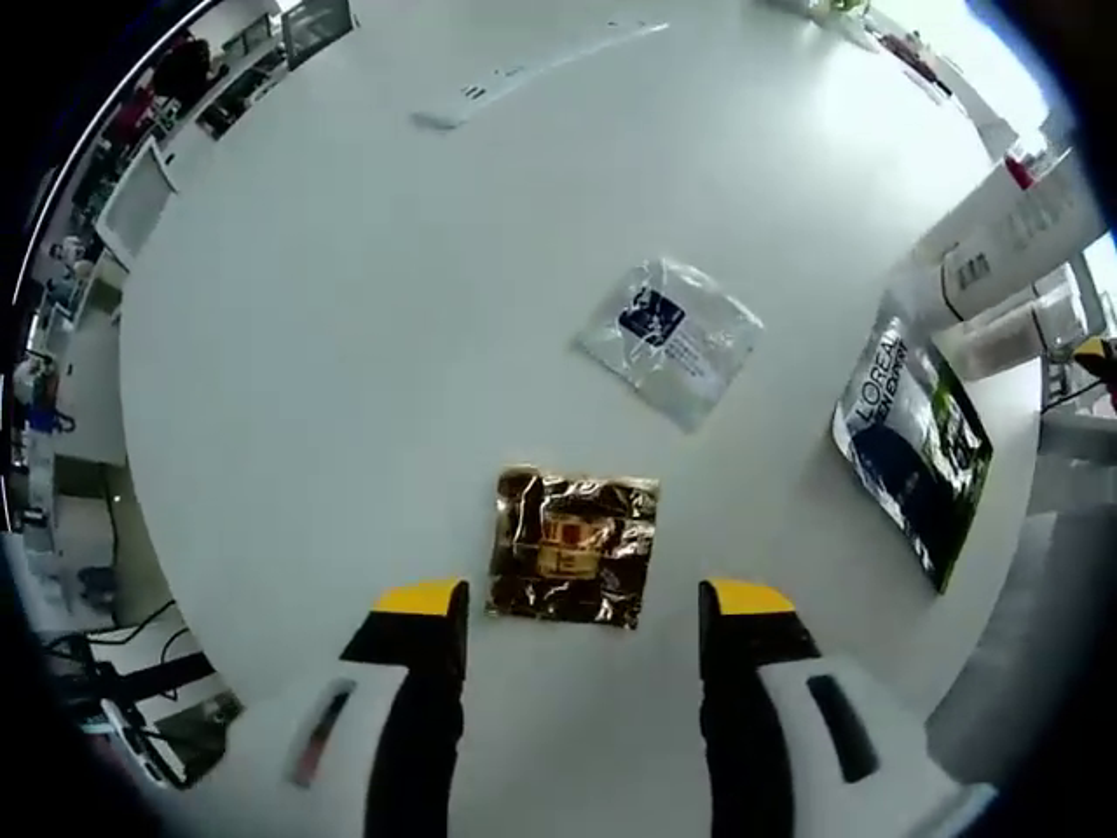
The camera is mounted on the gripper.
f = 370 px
true width of the gold foil sachet seen at (571, 550):
6.1 cm
